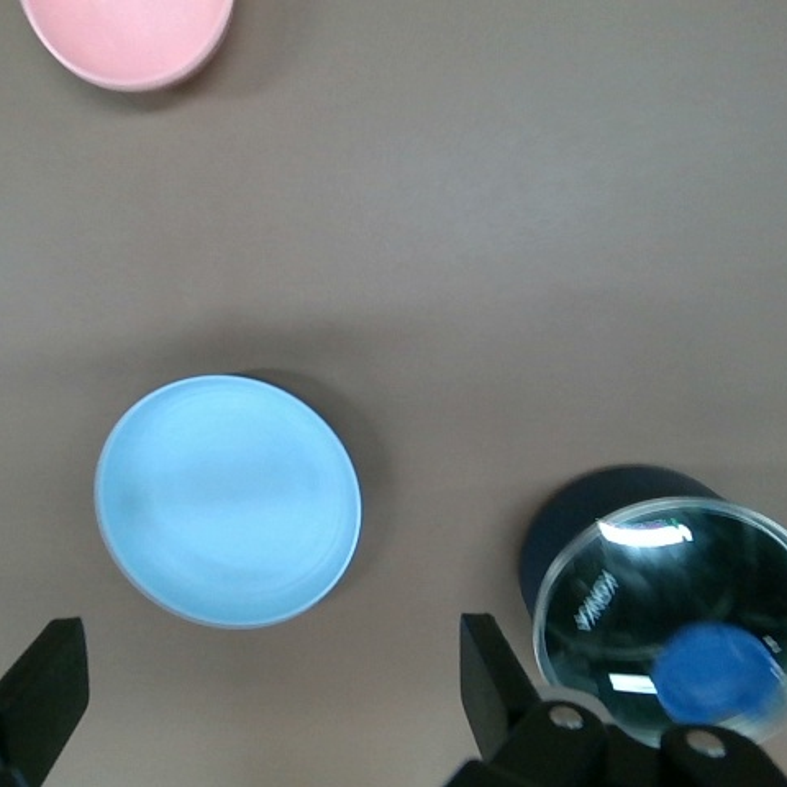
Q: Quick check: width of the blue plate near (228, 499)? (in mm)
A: 198 millimeters
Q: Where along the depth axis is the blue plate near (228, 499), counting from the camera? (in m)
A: 0.491 meters
